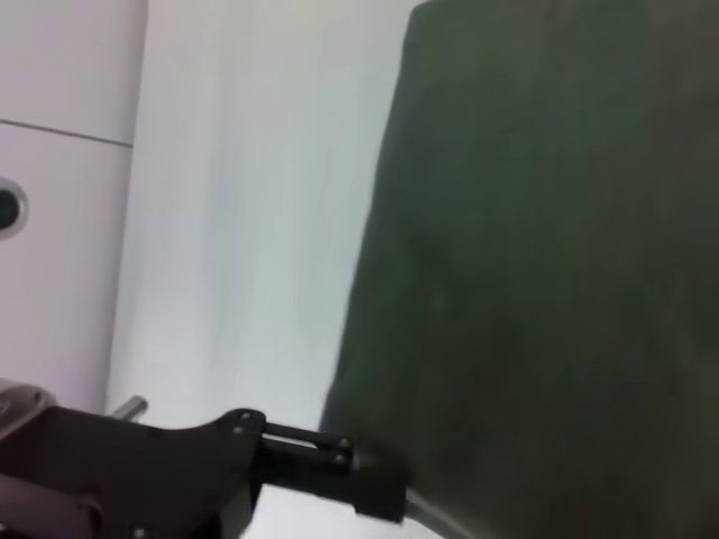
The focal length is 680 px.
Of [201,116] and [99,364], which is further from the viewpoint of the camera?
[99,364]

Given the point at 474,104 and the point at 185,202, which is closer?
the point at 474,104

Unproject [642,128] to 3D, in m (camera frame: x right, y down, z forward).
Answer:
(0.096, -0.050, 0.238)

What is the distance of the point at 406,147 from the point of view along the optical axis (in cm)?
34.0

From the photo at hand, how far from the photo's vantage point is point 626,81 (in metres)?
0.244

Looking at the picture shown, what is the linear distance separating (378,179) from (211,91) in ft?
0.940

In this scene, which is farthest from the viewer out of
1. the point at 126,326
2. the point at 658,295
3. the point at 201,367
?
the point at 126,326

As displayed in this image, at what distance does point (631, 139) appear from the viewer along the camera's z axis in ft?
0.788

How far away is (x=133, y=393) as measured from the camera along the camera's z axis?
2.203ft

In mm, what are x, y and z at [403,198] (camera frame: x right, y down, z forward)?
(19, -37, 337)

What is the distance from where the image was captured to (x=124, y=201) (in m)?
0.759

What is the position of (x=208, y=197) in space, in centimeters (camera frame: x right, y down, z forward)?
(-13.2, -6.3, 57.0)

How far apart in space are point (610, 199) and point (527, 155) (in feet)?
0.145

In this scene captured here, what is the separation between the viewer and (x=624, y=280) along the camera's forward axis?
0.238 meters

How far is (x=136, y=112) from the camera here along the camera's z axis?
75.7cm

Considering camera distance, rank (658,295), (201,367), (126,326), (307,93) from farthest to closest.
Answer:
(126,326)
(201,367)
(307,93)
(658,295)

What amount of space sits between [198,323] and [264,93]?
19.5 cm

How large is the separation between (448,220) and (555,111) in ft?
0.225

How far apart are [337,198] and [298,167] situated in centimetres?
5.8

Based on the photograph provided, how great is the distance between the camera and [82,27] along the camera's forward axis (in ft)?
2.353

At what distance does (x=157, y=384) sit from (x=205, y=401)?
10.4 centimetres

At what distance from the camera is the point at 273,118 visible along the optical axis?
49.0 cm

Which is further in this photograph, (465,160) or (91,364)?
(91,364)
